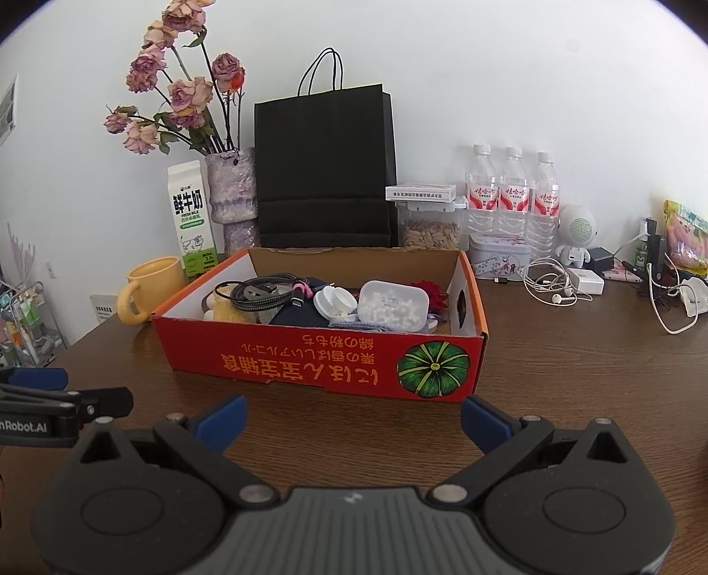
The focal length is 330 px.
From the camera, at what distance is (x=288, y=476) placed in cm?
21.5

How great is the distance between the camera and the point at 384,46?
47.4 cm

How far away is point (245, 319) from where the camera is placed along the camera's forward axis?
1.111 ft

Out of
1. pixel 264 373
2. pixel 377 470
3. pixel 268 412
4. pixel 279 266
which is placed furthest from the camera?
pixel 279 266

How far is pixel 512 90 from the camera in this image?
457 mm

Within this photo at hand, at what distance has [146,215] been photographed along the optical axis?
783 mm

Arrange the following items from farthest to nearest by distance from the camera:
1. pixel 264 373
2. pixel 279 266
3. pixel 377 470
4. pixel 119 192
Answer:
pixel 119 192
pixel 279 266
pixel 264 373
pixel 377 470

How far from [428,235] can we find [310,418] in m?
0.376

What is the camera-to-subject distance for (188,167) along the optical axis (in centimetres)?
54.5

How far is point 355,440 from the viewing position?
0.802ft

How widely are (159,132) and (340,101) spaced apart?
0.359 metres

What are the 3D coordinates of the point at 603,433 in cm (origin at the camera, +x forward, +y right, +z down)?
(6.7, 6.8, 3.1)

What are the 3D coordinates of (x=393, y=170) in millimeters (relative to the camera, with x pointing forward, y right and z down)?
(547, 68, -268)

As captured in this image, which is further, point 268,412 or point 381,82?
point 381,82

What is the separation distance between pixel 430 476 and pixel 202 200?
0.604 metres

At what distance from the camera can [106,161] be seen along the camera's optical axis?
72.8 centimetres

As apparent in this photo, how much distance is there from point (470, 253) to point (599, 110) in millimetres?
436

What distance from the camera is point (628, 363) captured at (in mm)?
288

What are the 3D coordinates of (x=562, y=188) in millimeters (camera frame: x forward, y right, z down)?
(520, 411, -260)

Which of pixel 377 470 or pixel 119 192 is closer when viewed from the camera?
pixel 377 470

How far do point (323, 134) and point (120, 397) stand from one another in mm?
507

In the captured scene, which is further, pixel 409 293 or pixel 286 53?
pixel 286 53

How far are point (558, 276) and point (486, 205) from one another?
0.593 feet
